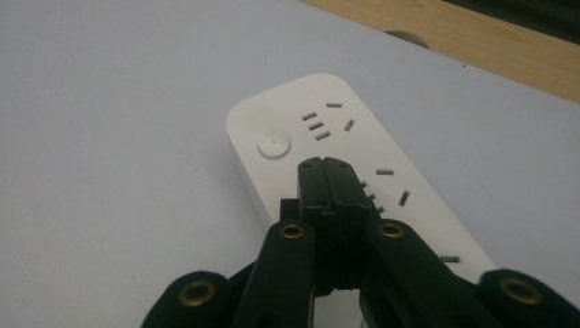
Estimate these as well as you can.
Q1. Give me the range from the camera to the power strip seen at (322, 146).
A1. 0.134 meters

Q2. Can you tell how far the round button seen at (274, 145) is from the camera?
A2. 0.132 meters

Q3. between point (486, 197) and point (55, 73) which is further from camera
A3. point (55, 73)

Q4. Distance from camera: which is greater, point (435, 100) or point (463, 29)?
A4. point (463, 29)

Q5. What is the Euclidean distance between the power strip seen at (322, 146) and the round button seen at (274, 145)?
A5. 0.021 meters

Q6. Tell me the distance from the viewpoint to point (37, 224).
A6. 0.146 meters

Q7. Along the viewing direction, how far away is point (385, 55)?
A7. 0.208 meters

Q8. From the camera, how far is point (571, 96)?
A8. 0.218 meters

